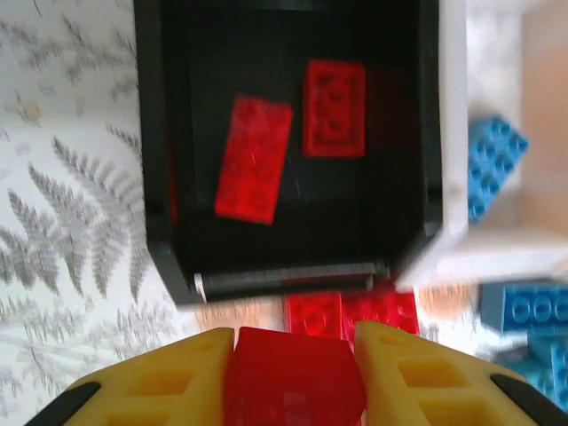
Q: Work out which of the white bin @ (453, 133) and the red brick @ (293, 386) is closer to the camera. Tell me briefly.
A: The red brick is closer to the camera.
Q: Of the black bin @ (153, 133) and the spot at (244, 191), which sits deeper in the scene? Tell me briefly.
A: The spot at (244, 191) is the farther one.
Q: distance from camera to the spot at (538, 269), in cm? Tell me briefly.
A: Depth: 21 centimeters.
Q: Please tell me whether the spot at (535, 120) or the spot at (269, 145) is farther from the camera. Tell me briefly.
A: It would be the spot at (535, 120).
Q: If I'm looking through this camera, how far away is the spot at (233, 381), in cm? Tell me briefly.
A: It's roughly 8 centimeters from the lens.
